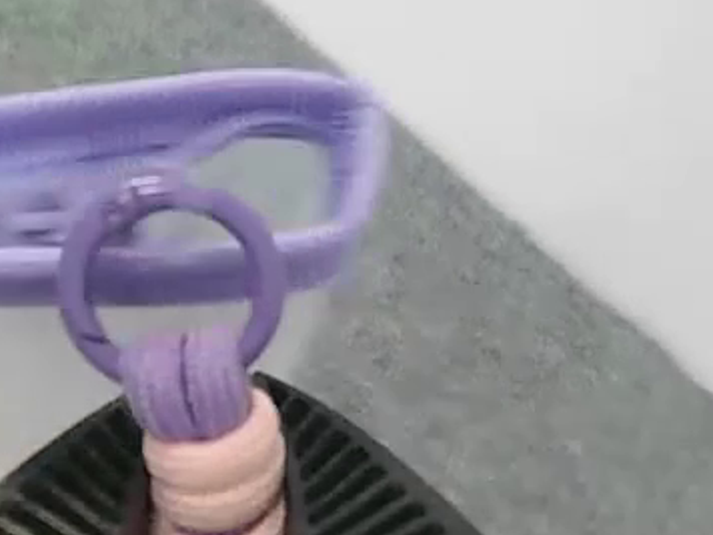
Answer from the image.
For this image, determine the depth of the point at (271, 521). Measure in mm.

104 millimetres

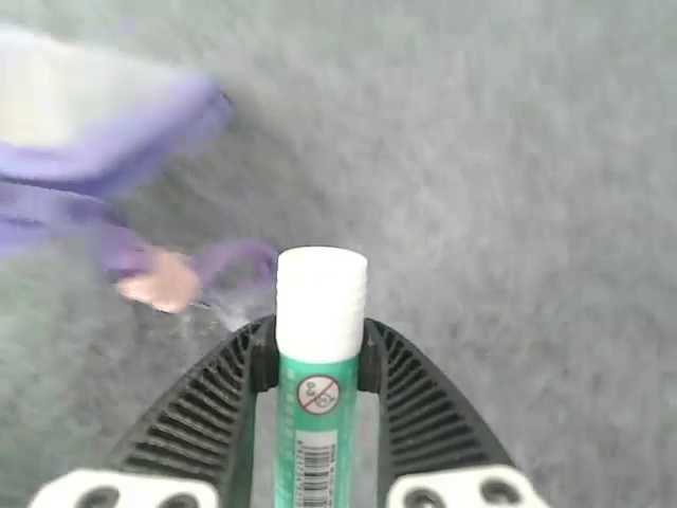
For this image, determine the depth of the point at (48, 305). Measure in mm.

247 millimetres

